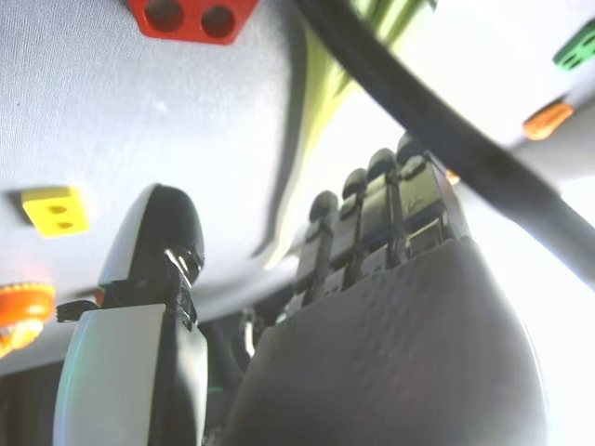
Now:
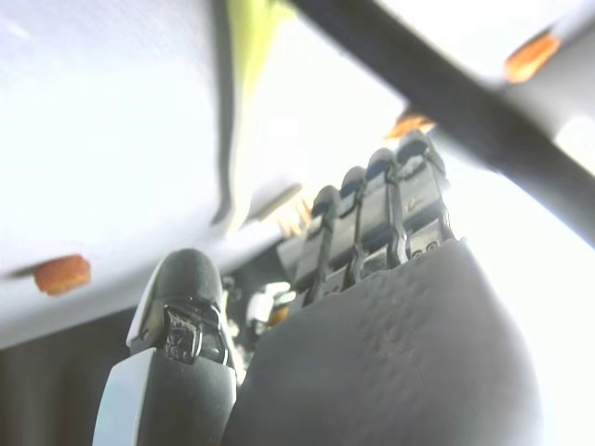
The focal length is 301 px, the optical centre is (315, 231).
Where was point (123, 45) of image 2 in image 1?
[232, 118]
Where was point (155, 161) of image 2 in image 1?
[225, 201]
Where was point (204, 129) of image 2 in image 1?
[269, 177]
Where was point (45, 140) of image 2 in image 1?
[154, 183]
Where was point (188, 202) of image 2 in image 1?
[238, 236]
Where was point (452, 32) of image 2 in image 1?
[476, 103]
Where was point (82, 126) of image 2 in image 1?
[183, 173]
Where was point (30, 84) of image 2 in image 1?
[161, 142]
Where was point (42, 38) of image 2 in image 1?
[181, 113]
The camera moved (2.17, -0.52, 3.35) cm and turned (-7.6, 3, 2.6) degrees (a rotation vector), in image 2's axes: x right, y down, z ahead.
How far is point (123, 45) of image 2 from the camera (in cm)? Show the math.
Match in image 1: (232, 118)
Lens distortion: small
With the camera's turn undone = (232, 118) rotated by (7.6, -3, -2.6) degrees = (203, 72)
Shift in x = 203 − 123 = 80 px
Pixels from centre = 203 − 315 = -112 px
Depth = (focal length × move right − pixels from centre × move ahead) ÷ shift = (301 × 2.17 − (-112) × 3.35) ÷ 80 = (653.17 − (-375.2)) ÷ 80 = 1028.37 ÷ 80 = 12.9 cm
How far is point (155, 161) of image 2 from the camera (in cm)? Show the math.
Match in image 1: (225, 201)
Lens distortion: small
With the camera's turn undone = (225, 201) rotated by (7.6, -3, -2.6) degrees = (203, 164)
Shift in x = 203 − 155 = 48 px
Pixels from centre = 203 − 315 = -112 px
Depth = (focal length × move right − pixels from centre × move ahead) ÷ shift = (301 × 2.17 − (-112) × 3.35) ÷ 48 = (653.17 − (-375.2)) ÷ 48 = 1028.37 ÷ 48 = 21.4 cm
